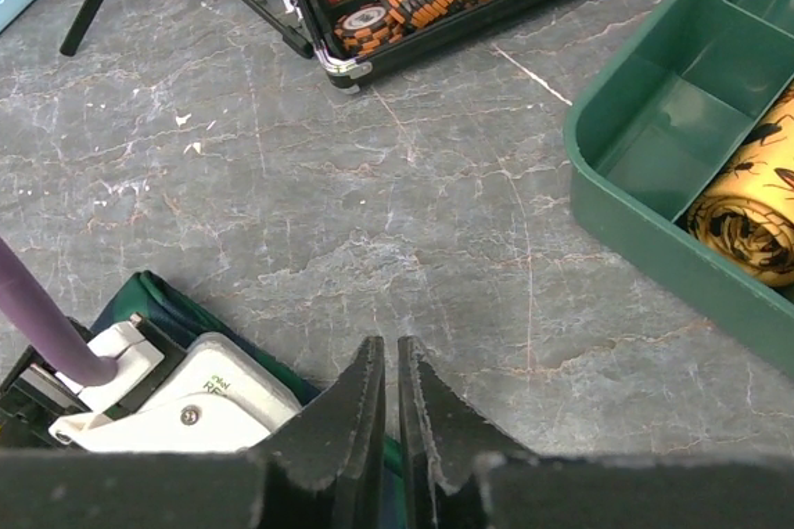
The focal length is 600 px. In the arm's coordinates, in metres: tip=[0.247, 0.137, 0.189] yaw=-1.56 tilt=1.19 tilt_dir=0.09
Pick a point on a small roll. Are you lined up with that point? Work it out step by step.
Small roll: at (786, 198)
Where the gripper would land if lowered vertically: (458, 407)
Error right in the image ≈ 0.142 m
Error up in the image ≈ 0.073 m
Image right, in the arm's axes = (cos(yaw), sin(yaw)) = (cos(-1.56), sin(-1.56)) = (0.011, -1.000)
Image up, in the arm's axes = (-sin(yaw), cos(yaw)) = (1.000, 0.011)
Move = error right × image right + error up × image up = 0.142 × (0.011, -1.000) + 0.073 × (1.000, 0.011) = (0.075, -0.141) m
Target = tip + move = (0.247, 0.137) + (0.075, -0.141) = (0.322, -0.004) m
Length of the move = √(0.075² + (-0.141)²) = 0.160 m
Lined up (within 0.02 m)? 0.160 ≥ 0.02, so no
